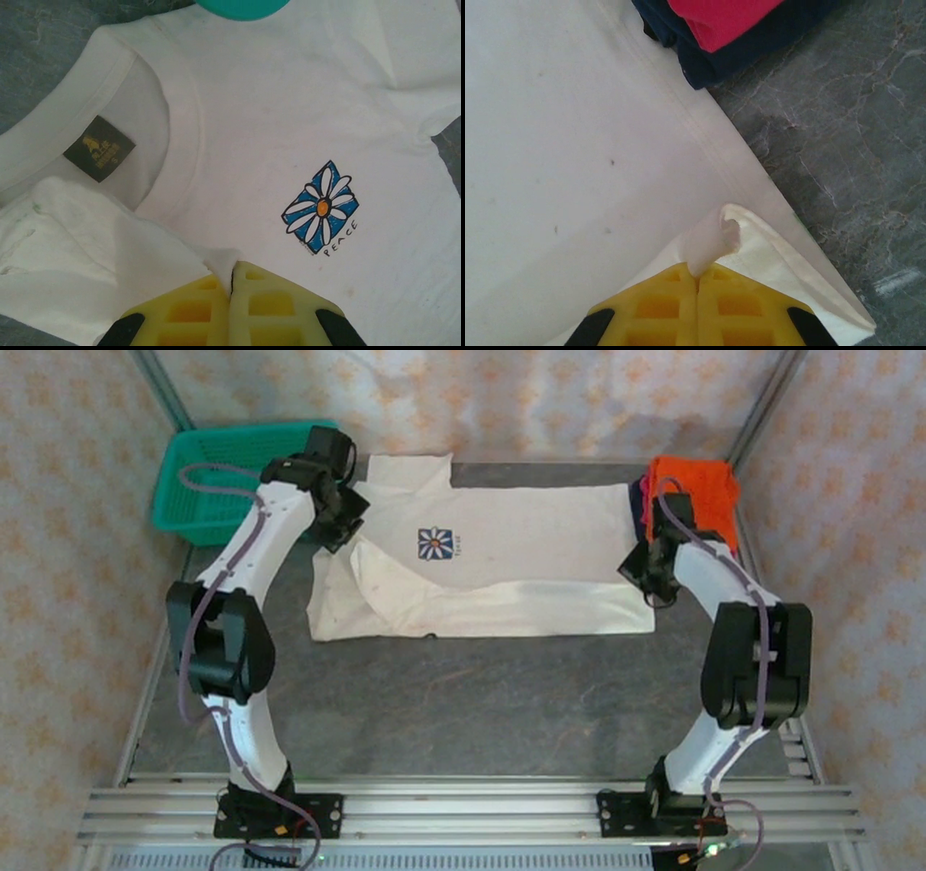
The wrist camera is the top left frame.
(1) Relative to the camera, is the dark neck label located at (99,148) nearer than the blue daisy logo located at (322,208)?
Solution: Yes
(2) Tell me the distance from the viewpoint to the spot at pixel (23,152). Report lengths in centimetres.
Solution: 19.4 centimetres
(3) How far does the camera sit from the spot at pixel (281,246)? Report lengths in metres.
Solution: 0.283 metres
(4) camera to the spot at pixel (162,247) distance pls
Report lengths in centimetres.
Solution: 18.0 centimetres
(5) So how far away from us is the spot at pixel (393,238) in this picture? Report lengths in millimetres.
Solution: 336 millimetres
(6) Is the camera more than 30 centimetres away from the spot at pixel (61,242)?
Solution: No
